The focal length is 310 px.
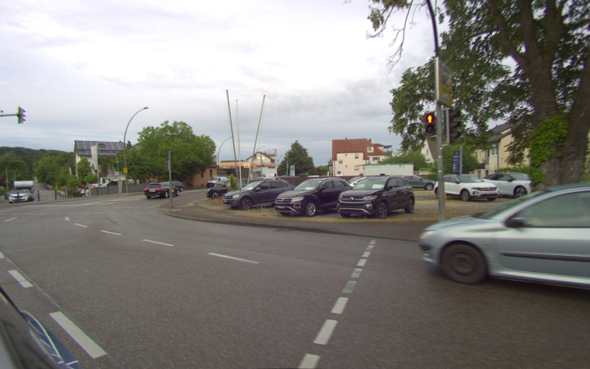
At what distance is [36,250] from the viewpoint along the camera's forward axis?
7.43 meters

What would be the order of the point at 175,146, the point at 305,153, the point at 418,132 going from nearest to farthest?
the point at 418,132 < the point at 175,146 < the point at 305,153

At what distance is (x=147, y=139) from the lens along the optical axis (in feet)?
150

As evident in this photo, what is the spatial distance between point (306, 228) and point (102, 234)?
6.54 m

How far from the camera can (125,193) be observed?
37296mm

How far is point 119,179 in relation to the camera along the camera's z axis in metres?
38.1

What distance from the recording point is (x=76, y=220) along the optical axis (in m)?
14.4

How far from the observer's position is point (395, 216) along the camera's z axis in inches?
470

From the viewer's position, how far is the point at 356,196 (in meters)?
11.0

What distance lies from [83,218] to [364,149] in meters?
70.7

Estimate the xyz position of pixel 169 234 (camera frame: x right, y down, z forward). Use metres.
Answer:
(-3.99, 1.63, 10.08)

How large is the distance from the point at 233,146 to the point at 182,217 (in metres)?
6.67

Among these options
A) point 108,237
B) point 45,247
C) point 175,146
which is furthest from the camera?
point 175,146

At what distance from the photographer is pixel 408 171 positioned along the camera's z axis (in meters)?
38.7

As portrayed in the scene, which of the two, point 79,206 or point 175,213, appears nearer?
point 175,213

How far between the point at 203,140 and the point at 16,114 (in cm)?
3083

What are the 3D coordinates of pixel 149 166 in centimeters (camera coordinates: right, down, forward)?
(-1976, -230, 4293)

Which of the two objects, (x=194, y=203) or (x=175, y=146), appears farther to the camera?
(x=175, y=146)

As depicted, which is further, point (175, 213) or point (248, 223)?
point (175, 213)

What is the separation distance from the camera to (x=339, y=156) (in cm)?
7782

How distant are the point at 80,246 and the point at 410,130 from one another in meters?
12.0

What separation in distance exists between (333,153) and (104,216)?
221ft

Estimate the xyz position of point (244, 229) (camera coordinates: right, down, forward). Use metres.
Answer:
(-1.59, 1.53, 10.58)
